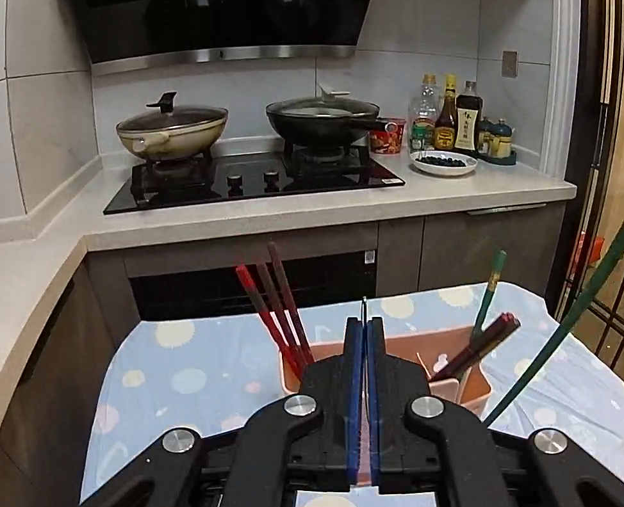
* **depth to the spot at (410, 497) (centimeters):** 33
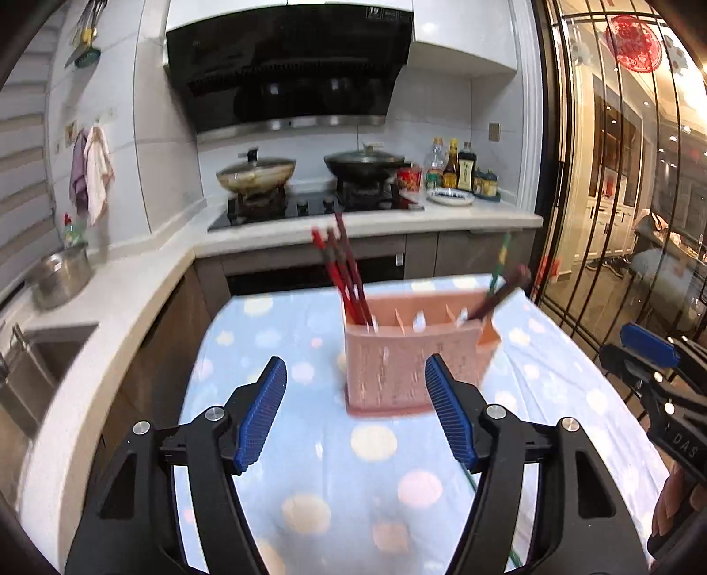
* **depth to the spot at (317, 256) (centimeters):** 83
